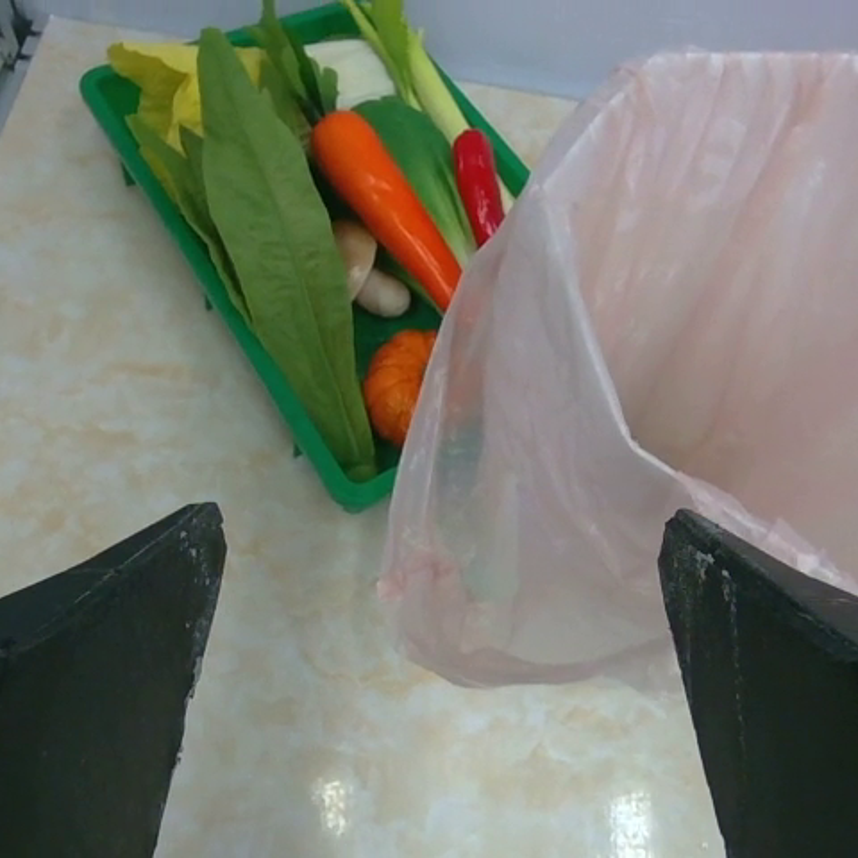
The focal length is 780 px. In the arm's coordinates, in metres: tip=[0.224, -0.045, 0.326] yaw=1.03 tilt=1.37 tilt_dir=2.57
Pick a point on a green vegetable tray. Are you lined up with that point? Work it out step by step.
Green vegetable tray: pixel (356, 501)
Going straight down, the gripper lands at: (344, 735)
Gap right in the picture ≈ -0.004 m
Gap up in the picture ≈ 0.113 m
Picture right, in the arm's axes = (cos(yaw), sin(yaw)) = (cos(1.03), sin(1.03)) = (0.515, 0.857)
Picture up, in the arm's axes = (-sin(yaw), cos(yaw)) = (-0.857, 0.515)
Move = gap right × picture right + gap up × picture up = -0.004 × (0.515, 0.857) + 0.113 × (-0.857, 0.515) = (-0.099, 0.055) m
New position = tip + move = (0.224, -0.045) + (-0.099, 0.055) = (0.125, 0.010) m
Distance to move = √((-0.099)² + 0.055²) = 0.113 m
Lined up (within 0.02 m)? 0.113 ≥ 0.02, so no
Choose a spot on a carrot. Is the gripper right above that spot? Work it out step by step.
Carrot: pixel (356, 161)
Going straight down, the gripper lands at: (344, 735)
Gap right in the picture ≈ -0.018 m
Gap up in the picture ≈ 0.320 m
Picture right, in the arm's axes = (cos(yaw), sin(yaw)) = (cos(1.03), sin(1.03)) = (0.515, 0.857)
Picture up, in the arm's axes = (-sin(yaw), cos(yaw)) = (-0.857, 0.515)
Move = gap right × picture right + gap up × picture up = -0.018 × (0.515, 0.857) + 0.320 × (-0.857, 0.515) = (-0.284, 0.149) m
New position = tip + move = (0.224, -0.045) + (-0.284, 0.149) = (-0.060, 0.104) m
Distance to move = √((-0.284)² + 0.149²) = 0.321 m
Lined up (within 0.02 m)? 0.321 ≥ 0.02, so no
